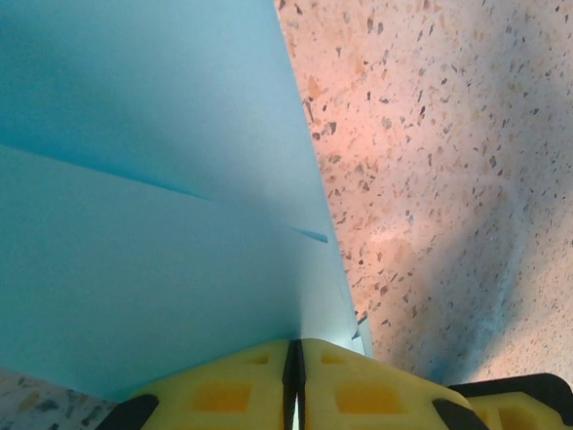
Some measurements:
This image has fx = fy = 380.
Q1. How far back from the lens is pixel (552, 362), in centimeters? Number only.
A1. 24.0

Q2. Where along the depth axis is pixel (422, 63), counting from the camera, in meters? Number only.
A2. 0.093

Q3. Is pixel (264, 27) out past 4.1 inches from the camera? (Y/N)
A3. N

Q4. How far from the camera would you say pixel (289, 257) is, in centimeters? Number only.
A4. 8.4

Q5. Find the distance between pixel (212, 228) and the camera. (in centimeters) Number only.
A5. 7.0

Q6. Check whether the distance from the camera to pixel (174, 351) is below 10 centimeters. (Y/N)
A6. Y

